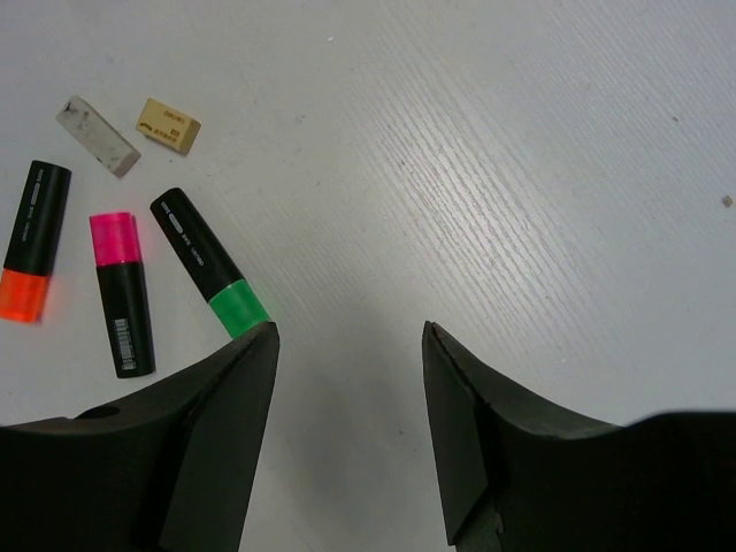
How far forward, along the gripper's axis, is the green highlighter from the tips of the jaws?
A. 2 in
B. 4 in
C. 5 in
B

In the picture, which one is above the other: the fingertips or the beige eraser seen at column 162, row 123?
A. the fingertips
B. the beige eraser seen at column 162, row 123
B

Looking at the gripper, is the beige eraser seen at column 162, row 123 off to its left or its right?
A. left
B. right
A

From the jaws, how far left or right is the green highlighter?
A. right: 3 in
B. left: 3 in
B

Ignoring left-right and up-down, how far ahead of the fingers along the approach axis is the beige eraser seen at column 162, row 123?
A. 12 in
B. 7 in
B

